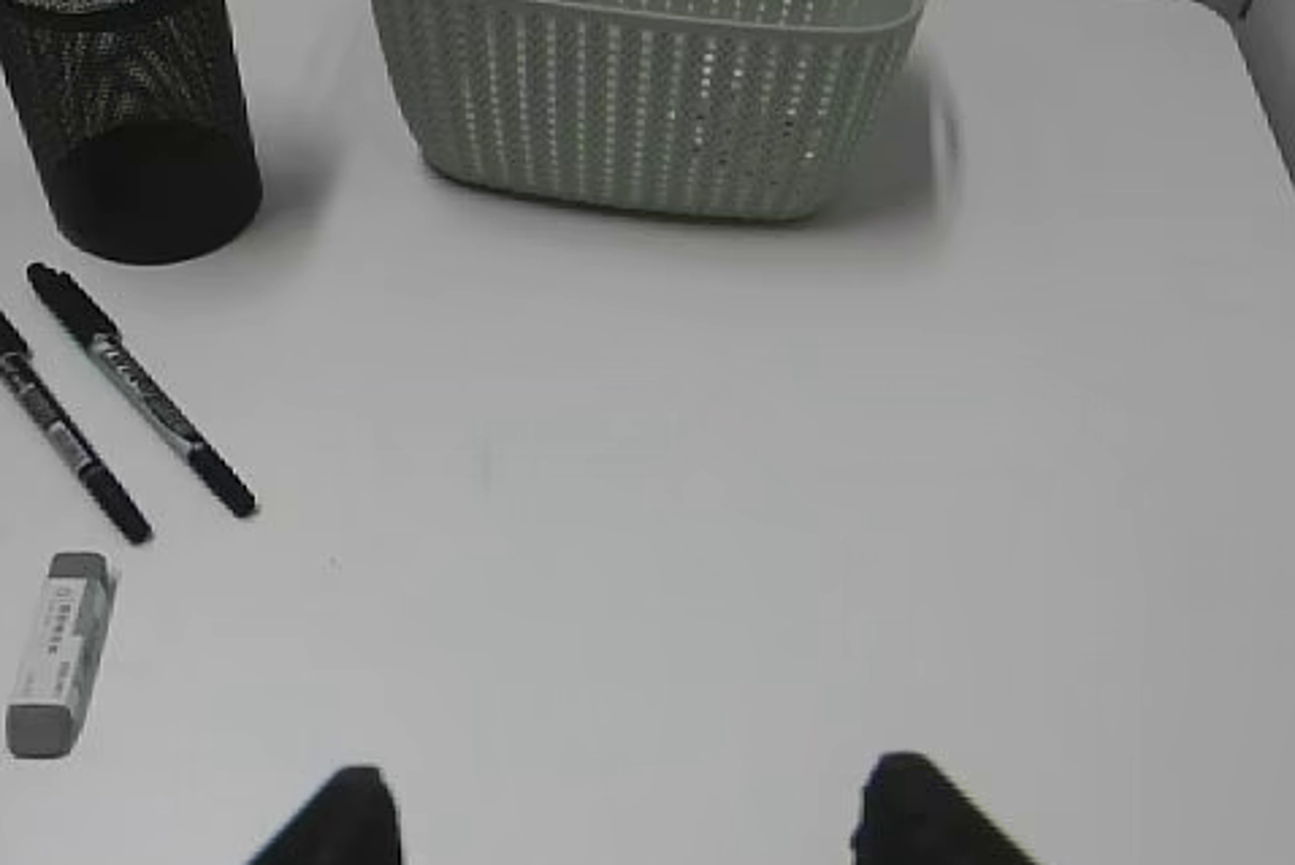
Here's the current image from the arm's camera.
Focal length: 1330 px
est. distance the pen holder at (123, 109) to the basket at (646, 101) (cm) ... 17.3
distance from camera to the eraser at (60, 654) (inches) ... 14.4
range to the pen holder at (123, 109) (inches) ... 17.1
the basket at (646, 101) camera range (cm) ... 46.3
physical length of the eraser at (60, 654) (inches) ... 2.4
